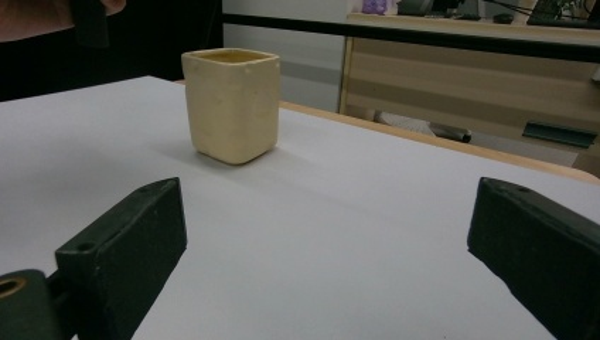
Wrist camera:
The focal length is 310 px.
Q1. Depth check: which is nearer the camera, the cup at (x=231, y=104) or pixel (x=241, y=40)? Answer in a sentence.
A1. From the camera's viewpoint, the closer of the cup at (x=231, y=104) and pixel (x=241, y=40) is the cup at (x=231, y=104).

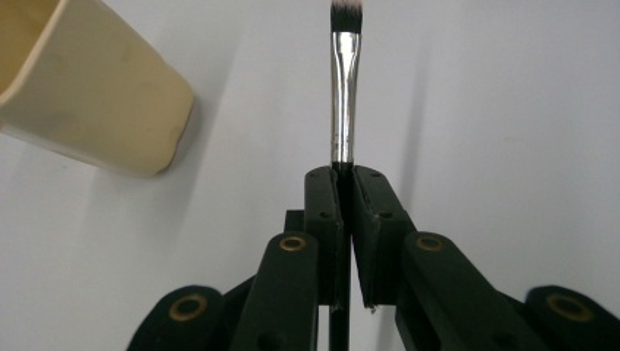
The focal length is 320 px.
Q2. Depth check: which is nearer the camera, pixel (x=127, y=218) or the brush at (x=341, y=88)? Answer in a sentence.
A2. From the camera's viewpoint, the closer of pixel (x=127, y=218) and the brush at (x=341, y=88) is the brush at (x=341, y=88).

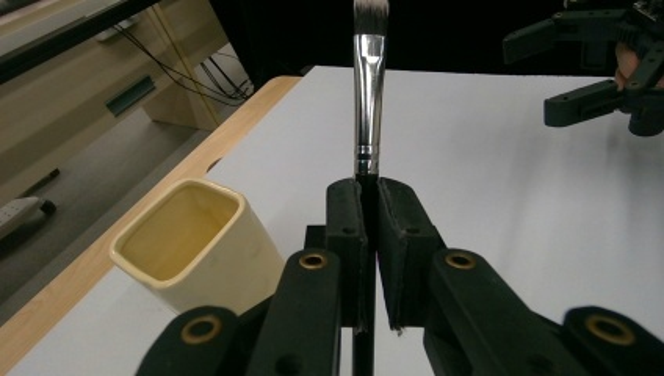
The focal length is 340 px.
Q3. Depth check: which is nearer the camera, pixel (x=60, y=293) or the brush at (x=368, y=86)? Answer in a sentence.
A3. From the camera's viewpoint, the closer of pixel (x=60, y=293) and the brush at (x=368, y=86) is the brush at (x=368, y=86).

